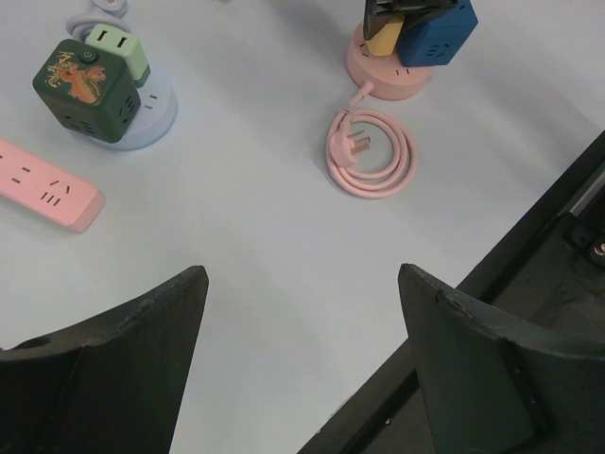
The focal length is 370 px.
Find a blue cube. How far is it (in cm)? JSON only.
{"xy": [431, 43], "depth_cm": 38.3}
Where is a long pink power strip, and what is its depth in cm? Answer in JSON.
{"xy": [53, 193], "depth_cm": 32.5}
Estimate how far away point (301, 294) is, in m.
0.355
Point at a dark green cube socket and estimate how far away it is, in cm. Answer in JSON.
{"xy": [85, 84], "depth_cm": 29.2}
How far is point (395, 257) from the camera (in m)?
0.378
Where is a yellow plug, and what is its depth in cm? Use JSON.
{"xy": [381, 46], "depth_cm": 38.7}
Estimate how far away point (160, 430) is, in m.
0.103
